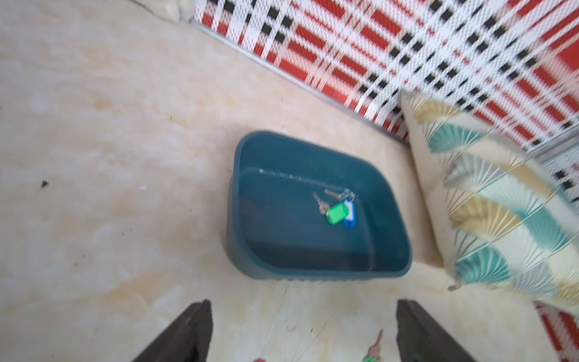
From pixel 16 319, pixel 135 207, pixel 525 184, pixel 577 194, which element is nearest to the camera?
pixel 16 319

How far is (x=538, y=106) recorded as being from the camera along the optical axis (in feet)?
1.862

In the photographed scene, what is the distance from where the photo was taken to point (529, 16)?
435 mm

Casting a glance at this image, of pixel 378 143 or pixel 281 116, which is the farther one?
pixel 378 143

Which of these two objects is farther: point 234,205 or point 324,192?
point 324,192

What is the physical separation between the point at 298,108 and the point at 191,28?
0.231m

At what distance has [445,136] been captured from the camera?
1.520 feet

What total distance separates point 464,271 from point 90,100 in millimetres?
507

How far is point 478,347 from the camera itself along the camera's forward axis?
1.290 ft

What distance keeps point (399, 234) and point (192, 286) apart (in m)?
0.270

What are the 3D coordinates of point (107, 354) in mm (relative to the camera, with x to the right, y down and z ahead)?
(-139, 124, 203)

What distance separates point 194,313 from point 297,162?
0.933ft

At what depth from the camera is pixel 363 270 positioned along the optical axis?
357 mm

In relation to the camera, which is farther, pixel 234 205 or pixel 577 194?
pixel 577 194

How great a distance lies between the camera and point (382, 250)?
36.6 cm

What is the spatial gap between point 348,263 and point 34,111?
1.288 feet

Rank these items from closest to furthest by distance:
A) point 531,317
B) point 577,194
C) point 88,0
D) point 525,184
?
point 88,0, point 525,184, point 531,317, point 577,194

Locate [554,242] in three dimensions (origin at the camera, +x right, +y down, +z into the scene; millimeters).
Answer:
(420, 91, 376)

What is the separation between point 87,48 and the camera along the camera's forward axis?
0.328 meters

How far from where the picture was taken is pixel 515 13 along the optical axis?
1.432 ft

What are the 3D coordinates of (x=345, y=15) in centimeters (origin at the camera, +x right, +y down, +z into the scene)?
(11.1, -30.5, 47.8)

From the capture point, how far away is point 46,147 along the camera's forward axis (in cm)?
25.2

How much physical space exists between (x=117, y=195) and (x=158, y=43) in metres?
0.252
